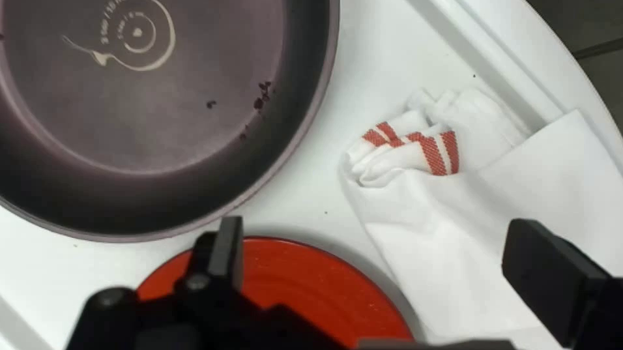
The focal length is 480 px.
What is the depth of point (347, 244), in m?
0.387
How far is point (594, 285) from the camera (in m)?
0.120
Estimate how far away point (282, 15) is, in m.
0.366
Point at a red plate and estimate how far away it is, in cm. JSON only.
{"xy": [297, 277], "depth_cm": 37.6}
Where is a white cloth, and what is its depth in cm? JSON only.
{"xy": [540, 176], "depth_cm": 33.1}
